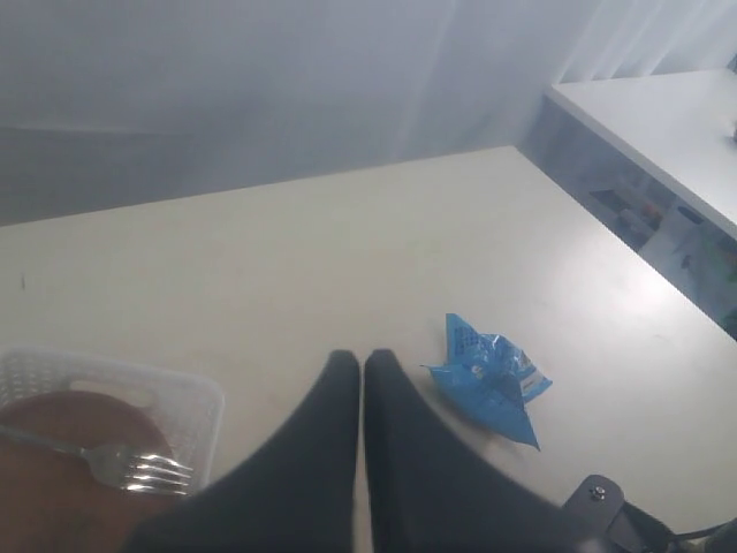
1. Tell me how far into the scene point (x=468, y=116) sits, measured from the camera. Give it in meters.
Its depth is about 1.28 m.
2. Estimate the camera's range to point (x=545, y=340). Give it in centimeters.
About 68 cm.
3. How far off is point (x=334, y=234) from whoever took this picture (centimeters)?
It's about 69 cm away.
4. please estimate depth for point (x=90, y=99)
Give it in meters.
0.76 m or so.
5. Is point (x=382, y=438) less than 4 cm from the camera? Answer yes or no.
No
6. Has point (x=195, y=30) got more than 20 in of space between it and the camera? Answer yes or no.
Yes
